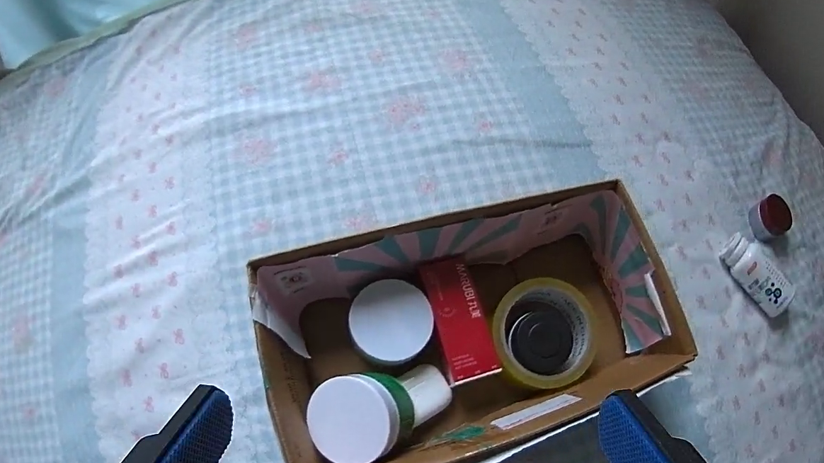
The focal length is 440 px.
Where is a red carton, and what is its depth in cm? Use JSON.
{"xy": [465, 321], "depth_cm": 35.5}
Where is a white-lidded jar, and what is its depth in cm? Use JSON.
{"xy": [391, 321], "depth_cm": 34.8}
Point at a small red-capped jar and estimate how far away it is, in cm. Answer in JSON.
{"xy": [769, 216], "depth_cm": 40.9}
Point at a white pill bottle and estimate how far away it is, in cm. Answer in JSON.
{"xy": [759, 275], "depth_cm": 38.2}
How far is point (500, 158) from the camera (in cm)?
45.5
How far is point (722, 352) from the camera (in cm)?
38.5
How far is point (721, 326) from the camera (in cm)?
39.7
